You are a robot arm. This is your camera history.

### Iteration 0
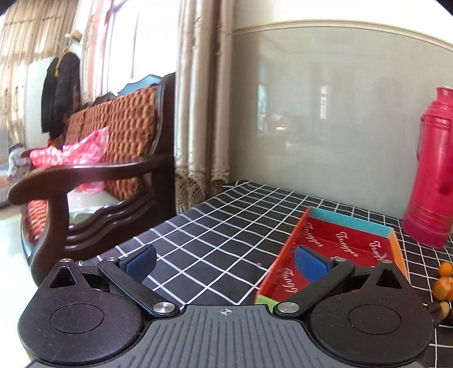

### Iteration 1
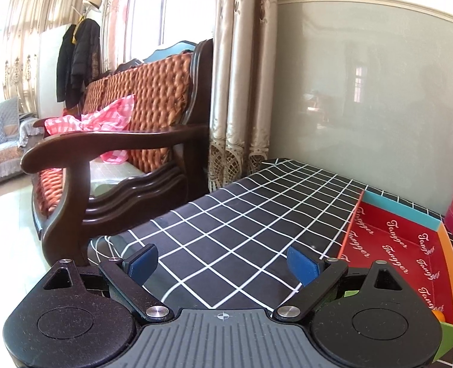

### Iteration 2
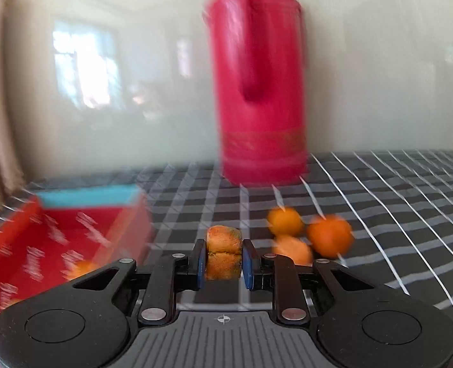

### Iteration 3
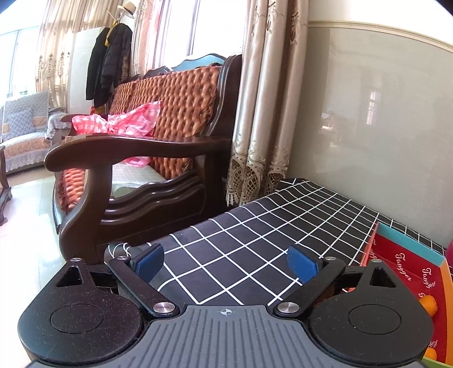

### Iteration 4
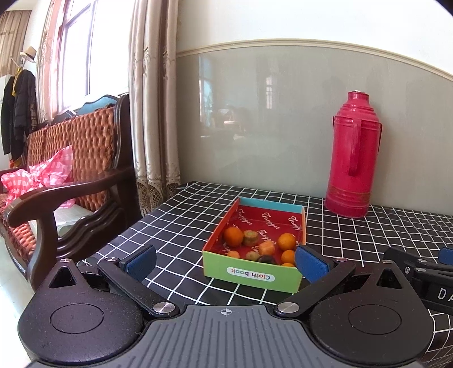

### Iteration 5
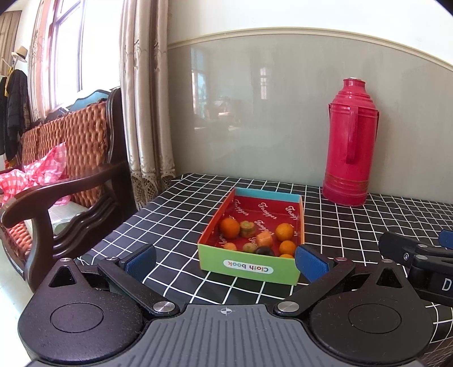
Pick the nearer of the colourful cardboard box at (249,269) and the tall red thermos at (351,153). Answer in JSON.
{"value": "colourful cardboard box"}
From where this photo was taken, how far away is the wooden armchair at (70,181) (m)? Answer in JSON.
{"value_m": 0.547}
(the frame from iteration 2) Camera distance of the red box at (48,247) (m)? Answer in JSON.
{"value_m": 0.229}
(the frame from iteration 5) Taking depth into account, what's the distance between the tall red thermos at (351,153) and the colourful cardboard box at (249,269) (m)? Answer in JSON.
{"value_m": 0.377}
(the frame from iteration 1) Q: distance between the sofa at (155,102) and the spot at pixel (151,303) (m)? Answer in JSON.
{"value_m": 0.861}
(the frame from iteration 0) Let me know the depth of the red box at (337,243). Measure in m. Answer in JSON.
{"value_m": 0.331}
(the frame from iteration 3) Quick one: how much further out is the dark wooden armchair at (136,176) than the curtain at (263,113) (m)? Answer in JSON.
{"value_m": 0.169}
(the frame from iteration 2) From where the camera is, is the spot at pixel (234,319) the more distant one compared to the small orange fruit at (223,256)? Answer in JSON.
{"value": false}
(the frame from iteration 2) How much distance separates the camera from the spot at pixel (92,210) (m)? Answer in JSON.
{"value_m": 0.253}
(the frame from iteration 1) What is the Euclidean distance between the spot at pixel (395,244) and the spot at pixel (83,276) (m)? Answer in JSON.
{"value_m": 0.383}
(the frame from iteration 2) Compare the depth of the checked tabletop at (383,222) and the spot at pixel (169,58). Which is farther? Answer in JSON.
{"value": "spot at pixel (169,58)"}
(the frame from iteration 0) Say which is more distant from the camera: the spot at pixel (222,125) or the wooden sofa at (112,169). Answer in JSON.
{"value": "spot at pixel (222,125)"}
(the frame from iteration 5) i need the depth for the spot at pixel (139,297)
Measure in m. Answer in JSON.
{"value_m": 0.063}
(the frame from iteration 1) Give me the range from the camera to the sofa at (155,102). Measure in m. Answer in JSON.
{"value_m": 0.802}
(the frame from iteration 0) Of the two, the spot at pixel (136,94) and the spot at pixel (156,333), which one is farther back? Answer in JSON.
{"value": "spot at pixel (136,94)"}
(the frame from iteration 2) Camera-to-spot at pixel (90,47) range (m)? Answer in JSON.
{"value_m": 0.395}
